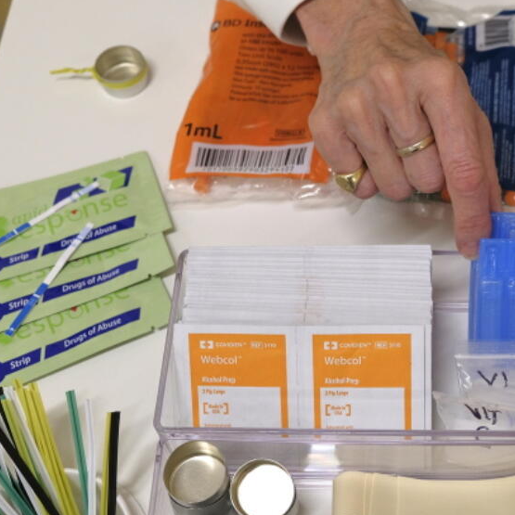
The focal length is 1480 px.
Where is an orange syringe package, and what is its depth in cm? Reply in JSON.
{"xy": [249, 117], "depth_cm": 81.2}
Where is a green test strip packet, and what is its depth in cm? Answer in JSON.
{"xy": [48, 340], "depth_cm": 74.7}
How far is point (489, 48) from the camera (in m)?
0.83
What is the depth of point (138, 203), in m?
0.79
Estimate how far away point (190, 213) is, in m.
0.79
